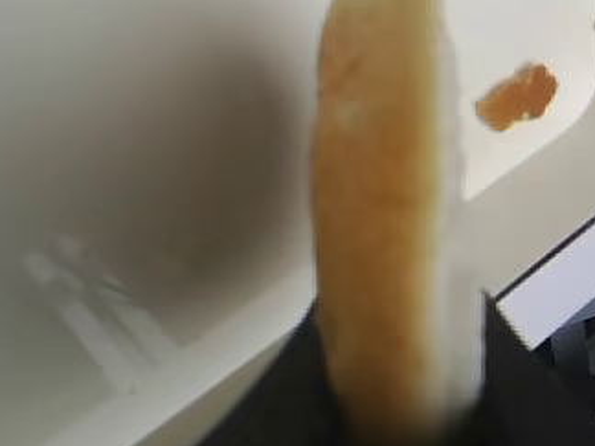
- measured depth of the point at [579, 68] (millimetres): 238
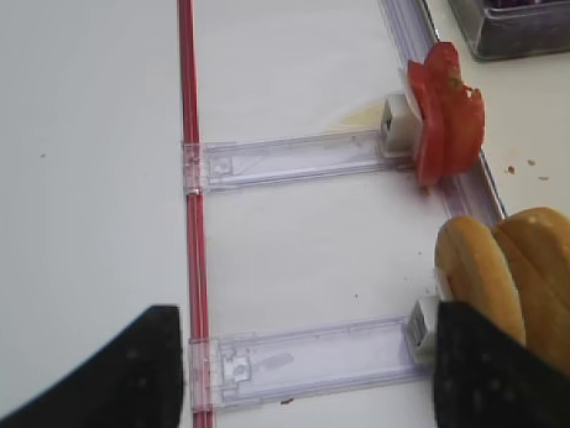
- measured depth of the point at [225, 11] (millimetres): 490
